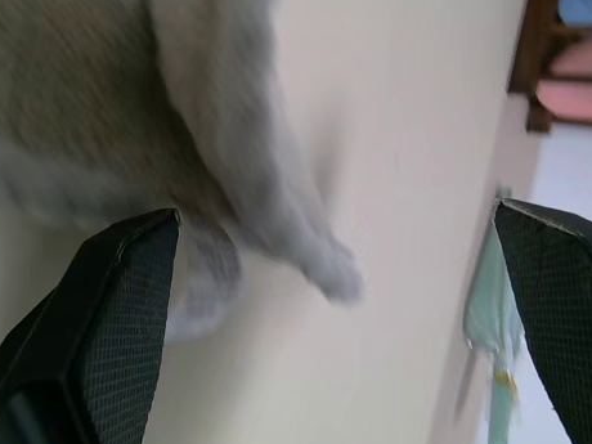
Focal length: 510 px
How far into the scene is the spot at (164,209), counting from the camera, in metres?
0.085 metres

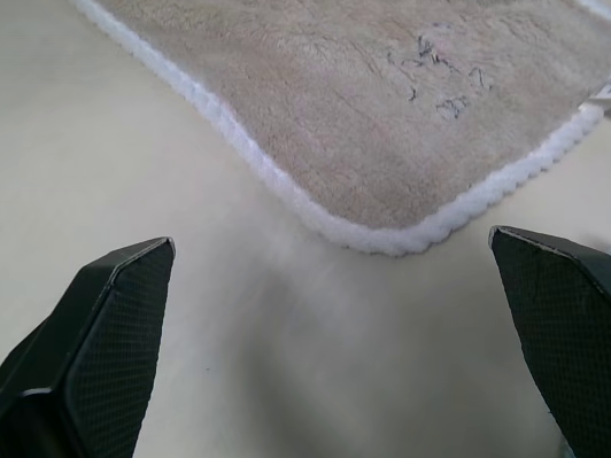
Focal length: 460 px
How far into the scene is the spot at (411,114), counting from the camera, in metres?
0.196 metres

